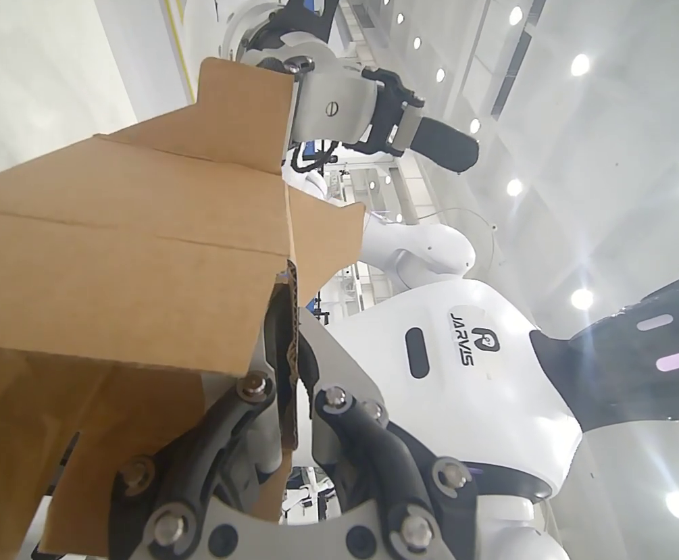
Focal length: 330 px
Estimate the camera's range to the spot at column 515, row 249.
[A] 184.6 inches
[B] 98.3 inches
[A]
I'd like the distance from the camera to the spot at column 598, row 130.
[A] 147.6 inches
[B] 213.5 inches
[A]
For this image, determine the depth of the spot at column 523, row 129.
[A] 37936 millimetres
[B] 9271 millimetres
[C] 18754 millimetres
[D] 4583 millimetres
[D]
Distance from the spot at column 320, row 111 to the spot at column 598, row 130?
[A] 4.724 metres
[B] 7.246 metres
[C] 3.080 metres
[A]
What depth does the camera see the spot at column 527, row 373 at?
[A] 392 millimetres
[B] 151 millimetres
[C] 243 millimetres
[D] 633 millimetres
[A]
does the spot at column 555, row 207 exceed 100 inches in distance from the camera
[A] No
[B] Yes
[B]
